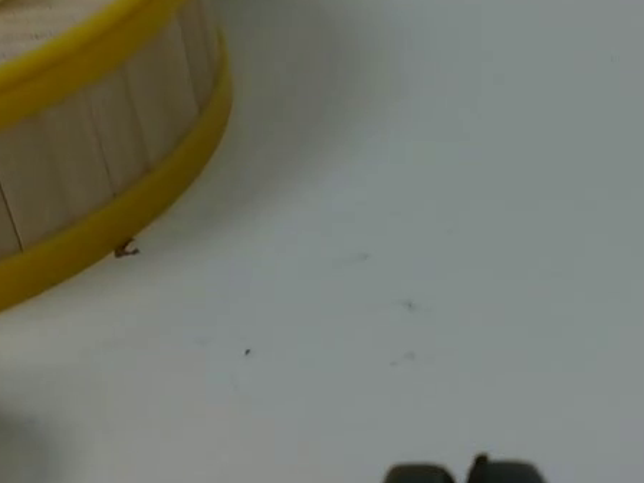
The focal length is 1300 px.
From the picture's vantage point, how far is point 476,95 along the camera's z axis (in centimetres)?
46.4

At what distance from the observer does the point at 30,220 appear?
0.394 metres

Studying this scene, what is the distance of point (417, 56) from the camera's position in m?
0.494

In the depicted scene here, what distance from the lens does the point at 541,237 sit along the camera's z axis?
15.29 inches

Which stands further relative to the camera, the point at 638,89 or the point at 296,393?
the point at 638,89

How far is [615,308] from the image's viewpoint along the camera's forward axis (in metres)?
0.356

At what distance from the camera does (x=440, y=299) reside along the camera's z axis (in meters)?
0.373

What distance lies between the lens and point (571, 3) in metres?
0.509

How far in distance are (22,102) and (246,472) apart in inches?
4.94

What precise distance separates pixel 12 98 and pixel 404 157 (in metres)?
0.132

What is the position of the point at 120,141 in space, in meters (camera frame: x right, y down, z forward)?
(-0.062, -0.031, 0.407)

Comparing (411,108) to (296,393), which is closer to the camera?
(296,393)

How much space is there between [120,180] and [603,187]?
5.95 inches

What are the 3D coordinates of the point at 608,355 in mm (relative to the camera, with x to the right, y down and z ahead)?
(76, 30, 341)

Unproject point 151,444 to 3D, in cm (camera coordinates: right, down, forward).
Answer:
(-4.4, 5.3, 34.4)

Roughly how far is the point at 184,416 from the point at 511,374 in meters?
0.087

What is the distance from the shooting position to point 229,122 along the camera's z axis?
1.560 feet

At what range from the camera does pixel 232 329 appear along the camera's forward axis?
14.86 inches

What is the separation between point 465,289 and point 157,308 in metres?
0.091

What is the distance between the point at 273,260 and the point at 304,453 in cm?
8.5
